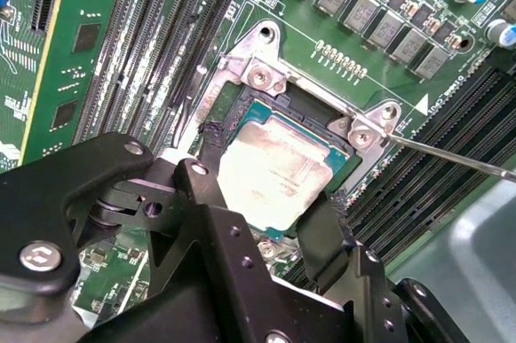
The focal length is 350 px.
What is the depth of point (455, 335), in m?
0.098
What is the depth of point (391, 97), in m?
0.134
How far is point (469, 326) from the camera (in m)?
0.139
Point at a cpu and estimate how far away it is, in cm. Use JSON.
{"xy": [273, 169], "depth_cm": 14.2}
